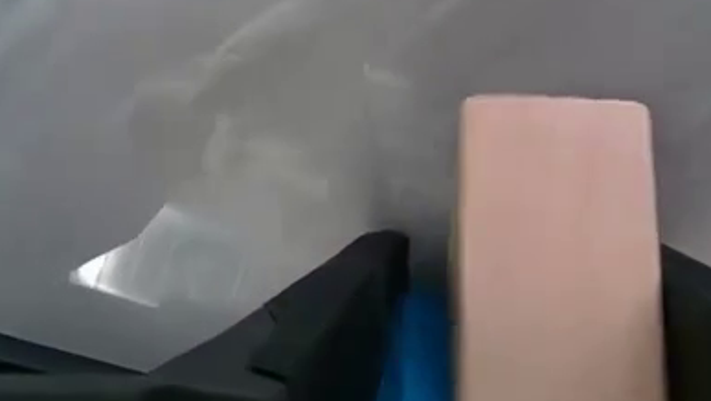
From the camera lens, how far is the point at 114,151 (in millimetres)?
101

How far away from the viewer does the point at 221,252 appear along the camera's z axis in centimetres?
11.3

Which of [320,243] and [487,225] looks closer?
[487,225]

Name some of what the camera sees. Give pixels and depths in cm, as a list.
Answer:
- blue strip (427, 359): 9.8 cm
- natural wood block (553, 267): 7.8 cm

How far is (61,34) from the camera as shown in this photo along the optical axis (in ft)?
0.292

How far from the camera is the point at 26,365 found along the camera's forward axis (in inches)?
4.78

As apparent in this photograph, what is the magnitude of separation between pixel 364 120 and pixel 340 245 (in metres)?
0.026

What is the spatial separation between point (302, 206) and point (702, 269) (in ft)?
0.213

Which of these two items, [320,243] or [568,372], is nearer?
[568,372]

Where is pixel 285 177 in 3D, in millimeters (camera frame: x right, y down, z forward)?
(-11, -4, 102)

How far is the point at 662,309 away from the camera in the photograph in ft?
0.263

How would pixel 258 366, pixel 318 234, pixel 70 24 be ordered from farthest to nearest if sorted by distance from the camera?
pixel 318 234 → pixel 70 24 → pixel 258 366

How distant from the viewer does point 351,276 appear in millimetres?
88

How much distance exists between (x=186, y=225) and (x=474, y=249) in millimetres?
54

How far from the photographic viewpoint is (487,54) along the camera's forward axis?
87 mm

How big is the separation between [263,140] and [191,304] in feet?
0.133

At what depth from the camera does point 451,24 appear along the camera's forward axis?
0.277 ft

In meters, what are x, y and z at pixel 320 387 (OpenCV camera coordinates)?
(-0.004, 0.022, 0.072)
